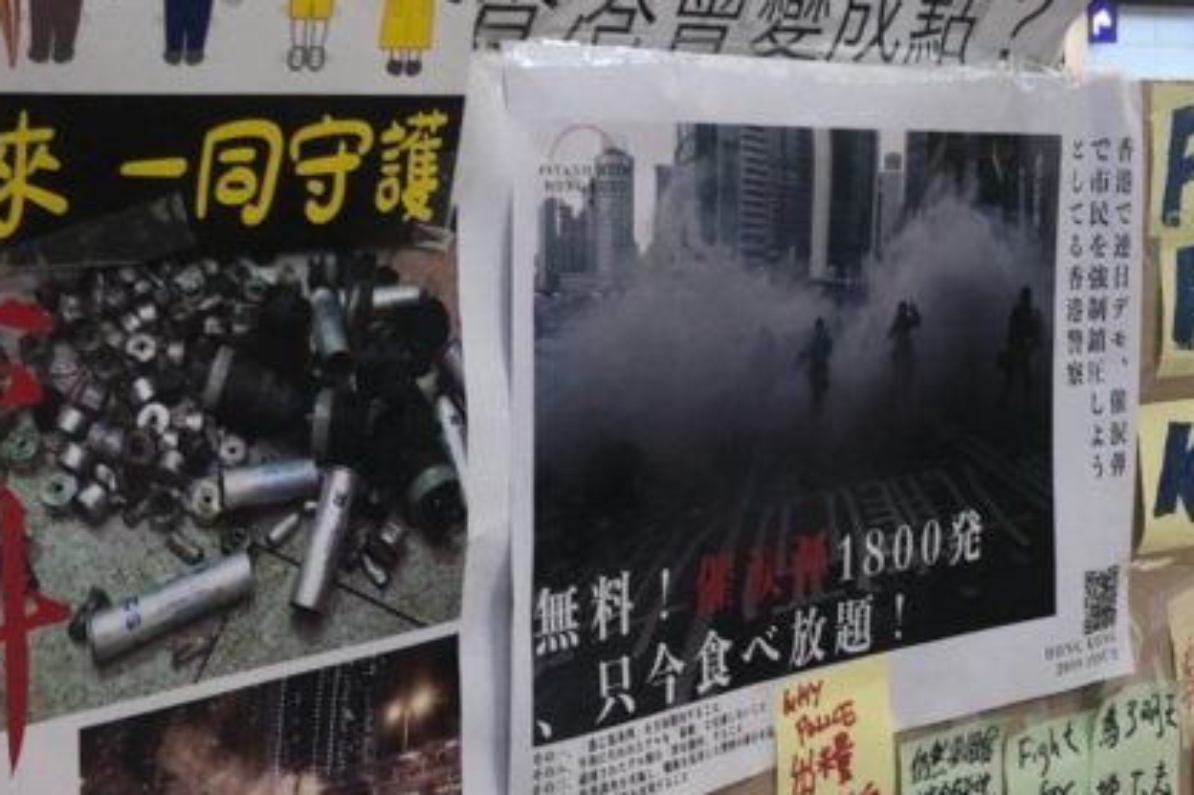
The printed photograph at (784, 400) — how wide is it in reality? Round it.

That'd be about 10 inches.

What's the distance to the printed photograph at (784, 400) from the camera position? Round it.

Estimated at 43 inches.

